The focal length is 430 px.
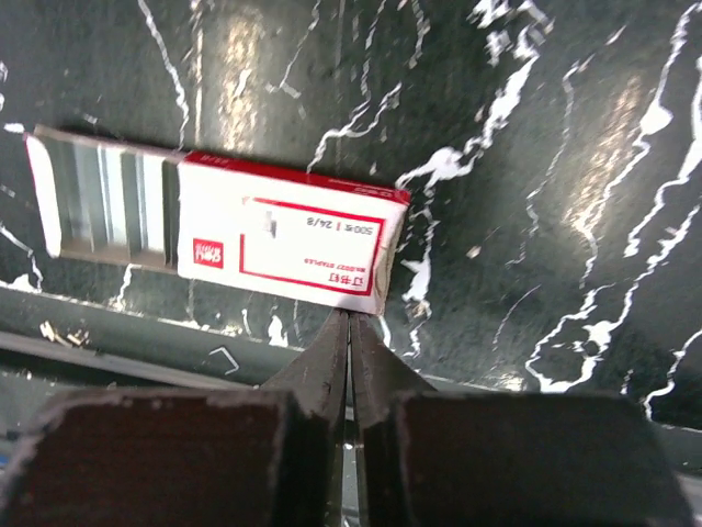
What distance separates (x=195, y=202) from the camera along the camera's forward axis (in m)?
0.135

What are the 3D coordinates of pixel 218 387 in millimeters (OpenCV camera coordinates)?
(-61, 53, 191)

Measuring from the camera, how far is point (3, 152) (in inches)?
5.50

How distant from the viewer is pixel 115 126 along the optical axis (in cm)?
13.2

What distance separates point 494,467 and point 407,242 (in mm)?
111

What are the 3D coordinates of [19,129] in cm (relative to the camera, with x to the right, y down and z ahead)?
(-10.7, -4.4, 13.6)

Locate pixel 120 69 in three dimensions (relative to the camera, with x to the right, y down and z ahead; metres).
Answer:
(-0.069, -0.058, 0.124)

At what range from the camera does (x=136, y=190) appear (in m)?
0.139

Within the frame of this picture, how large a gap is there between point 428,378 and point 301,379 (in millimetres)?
26

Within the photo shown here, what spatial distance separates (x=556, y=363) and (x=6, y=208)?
203mm

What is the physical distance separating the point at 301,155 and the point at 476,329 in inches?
3.31

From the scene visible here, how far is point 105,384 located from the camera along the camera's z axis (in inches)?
7.32

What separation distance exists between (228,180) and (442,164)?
0.064 m

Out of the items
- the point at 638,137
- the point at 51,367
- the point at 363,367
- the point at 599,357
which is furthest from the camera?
the point at 51,367

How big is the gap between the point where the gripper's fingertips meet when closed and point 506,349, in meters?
0.057

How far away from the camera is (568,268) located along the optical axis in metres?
0.137

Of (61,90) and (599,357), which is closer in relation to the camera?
(61,90)

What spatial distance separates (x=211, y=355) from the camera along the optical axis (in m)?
0.188

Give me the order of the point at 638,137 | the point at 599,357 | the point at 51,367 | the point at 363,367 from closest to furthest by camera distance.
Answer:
the point at 363,367, the point at 638,137, the point at 599,357, the point at 51,367

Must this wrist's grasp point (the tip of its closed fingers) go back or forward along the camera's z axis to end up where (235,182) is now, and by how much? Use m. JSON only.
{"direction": "back", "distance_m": 0.021}

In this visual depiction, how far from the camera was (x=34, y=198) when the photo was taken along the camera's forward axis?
0.146 meters

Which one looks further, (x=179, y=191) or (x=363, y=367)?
(x=179, y=191)

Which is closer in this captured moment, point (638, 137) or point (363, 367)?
point (363, 367)

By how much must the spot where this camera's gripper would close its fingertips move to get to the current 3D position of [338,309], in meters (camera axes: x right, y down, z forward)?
(-0.004, -0.005, 0.000)

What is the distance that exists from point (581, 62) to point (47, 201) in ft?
0.545

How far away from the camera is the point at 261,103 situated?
124 mm

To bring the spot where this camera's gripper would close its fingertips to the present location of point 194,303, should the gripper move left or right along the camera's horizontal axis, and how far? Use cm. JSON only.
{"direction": "left", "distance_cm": 5.8}
